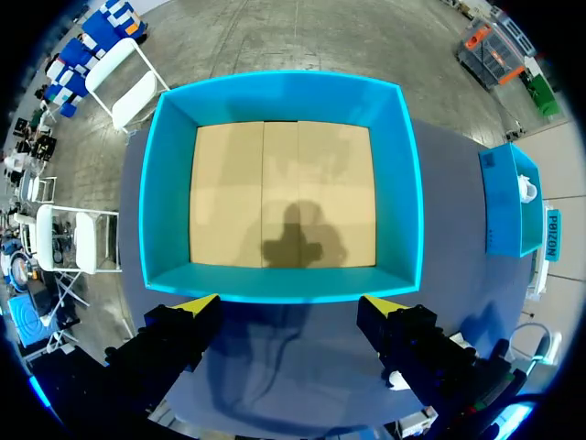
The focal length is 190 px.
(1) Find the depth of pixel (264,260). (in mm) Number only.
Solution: 338
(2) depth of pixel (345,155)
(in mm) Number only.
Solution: 340
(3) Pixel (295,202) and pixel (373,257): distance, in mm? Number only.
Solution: 178
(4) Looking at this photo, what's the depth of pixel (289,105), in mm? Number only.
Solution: 292
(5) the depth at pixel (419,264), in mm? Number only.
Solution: 205
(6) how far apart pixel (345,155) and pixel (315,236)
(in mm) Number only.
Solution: 164
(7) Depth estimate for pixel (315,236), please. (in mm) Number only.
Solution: 339
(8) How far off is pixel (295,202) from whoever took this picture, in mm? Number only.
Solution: 339
